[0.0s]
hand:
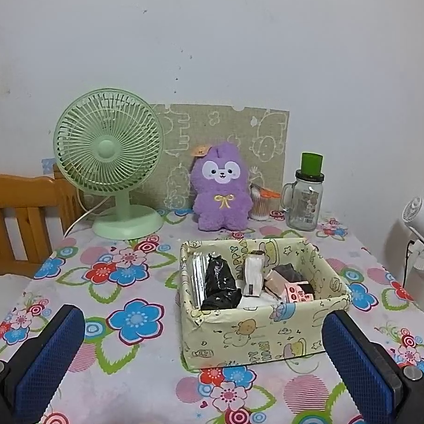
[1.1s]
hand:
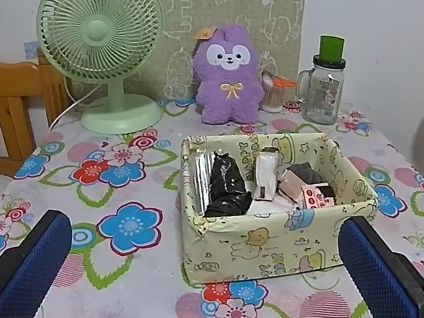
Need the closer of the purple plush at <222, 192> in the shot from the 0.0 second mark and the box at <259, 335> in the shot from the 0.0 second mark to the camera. The box
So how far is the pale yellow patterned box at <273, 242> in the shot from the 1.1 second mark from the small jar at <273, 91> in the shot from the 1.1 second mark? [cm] ~45.5 cm
